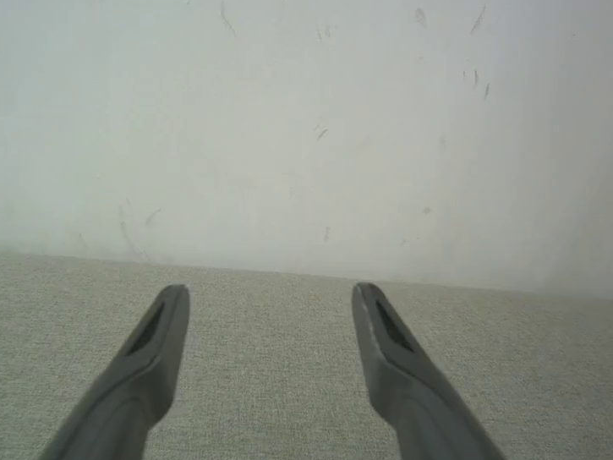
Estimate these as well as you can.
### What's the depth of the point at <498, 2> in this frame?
Approximately 45.1 centimeters.

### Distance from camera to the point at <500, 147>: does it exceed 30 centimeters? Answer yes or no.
Yes.

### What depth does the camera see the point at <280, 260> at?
Approximately 57.0 centimeters.

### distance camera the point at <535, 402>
Approximately 29.6 centimeters.

